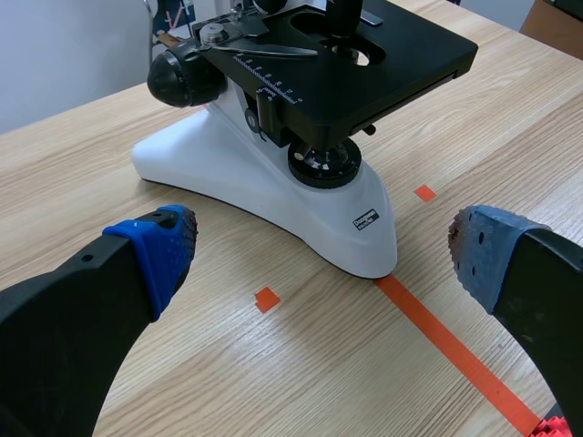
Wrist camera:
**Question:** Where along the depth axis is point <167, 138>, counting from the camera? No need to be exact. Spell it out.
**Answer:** Three hundred eighty-six millimetres.

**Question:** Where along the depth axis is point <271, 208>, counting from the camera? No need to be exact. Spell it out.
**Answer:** Three hundred thirty-seven millimetres.

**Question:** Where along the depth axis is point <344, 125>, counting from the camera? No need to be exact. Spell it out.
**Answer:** One hundred ninety-five millimetres.

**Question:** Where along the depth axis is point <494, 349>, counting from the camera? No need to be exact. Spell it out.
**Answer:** Three hundred millimetres.

